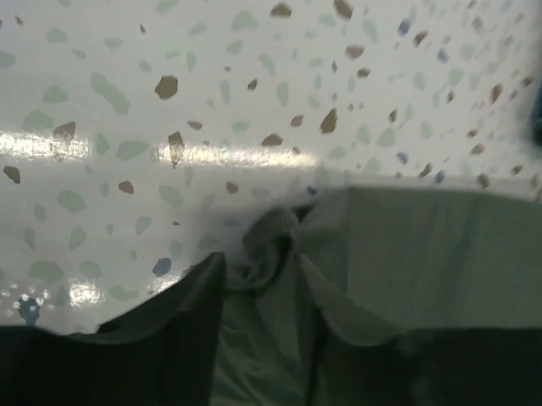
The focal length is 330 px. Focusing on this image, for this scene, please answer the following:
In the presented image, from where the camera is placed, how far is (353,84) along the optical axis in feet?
0.994

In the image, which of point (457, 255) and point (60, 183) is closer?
point (60, 183)

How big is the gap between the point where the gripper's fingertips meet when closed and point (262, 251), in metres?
0.112

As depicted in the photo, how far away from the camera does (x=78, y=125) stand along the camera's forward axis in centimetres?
22.2

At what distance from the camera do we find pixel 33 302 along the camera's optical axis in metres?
0.221

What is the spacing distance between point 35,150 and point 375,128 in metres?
0.276

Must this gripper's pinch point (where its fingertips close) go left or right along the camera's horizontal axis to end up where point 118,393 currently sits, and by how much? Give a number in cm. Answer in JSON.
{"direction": "left", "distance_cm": 1.8}

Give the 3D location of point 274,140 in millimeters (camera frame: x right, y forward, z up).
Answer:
(-1, 278, 55)

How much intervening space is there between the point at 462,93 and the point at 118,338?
40.5 cm

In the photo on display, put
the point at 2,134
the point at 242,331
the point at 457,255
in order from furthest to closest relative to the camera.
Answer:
the point at 457,255, the point at 242,331, the point at 2,134

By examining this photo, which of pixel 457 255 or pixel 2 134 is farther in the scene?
pixel 457 255

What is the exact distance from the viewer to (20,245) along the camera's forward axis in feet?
0.707

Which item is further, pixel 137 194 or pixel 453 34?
pixel 453 34

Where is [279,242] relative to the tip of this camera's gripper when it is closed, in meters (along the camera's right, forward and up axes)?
(0.010, 0.100, -0.003)

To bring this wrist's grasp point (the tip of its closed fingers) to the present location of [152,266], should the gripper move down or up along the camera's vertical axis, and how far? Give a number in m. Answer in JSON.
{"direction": "down", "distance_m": 0.021}

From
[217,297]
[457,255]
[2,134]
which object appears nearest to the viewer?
[217,297]

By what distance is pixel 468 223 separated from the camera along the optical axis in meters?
0.316

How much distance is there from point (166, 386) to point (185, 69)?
0.231 metres

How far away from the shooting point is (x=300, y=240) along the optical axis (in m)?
0.252

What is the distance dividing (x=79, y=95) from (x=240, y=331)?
0.206 metres

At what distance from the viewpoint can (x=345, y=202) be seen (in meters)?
0.295

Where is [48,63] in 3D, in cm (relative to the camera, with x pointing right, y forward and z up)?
(-14.9, 21.3, 9.3)

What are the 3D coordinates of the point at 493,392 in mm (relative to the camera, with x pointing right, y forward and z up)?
(20, 30, -17)

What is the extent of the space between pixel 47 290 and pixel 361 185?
0.266 m

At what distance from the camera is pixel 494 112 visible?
37.9 cm

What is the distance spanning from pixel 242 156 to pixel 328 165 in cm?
8.1

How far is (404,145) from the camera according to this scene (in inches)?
13.07
